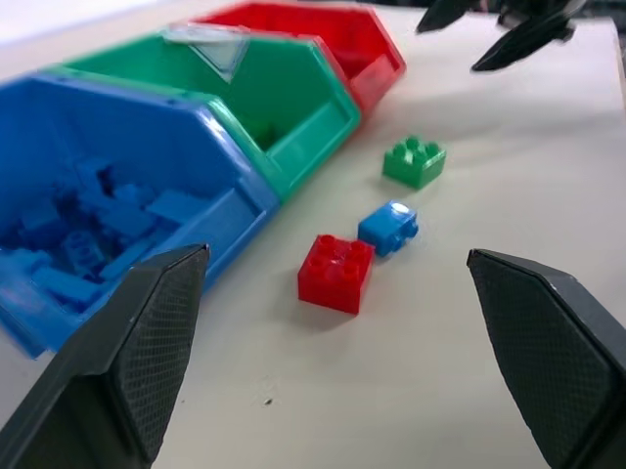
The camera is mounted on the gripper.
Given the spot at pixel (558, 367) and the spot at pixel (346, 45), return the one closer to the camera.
The spot at pixel (558, 367) is in front.

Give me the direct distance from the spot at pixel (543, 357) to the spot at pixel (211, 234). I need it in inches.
Roughly 5.6 inches in a straight line.

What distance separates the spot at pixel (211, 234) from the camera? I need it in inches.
7.0 inches.

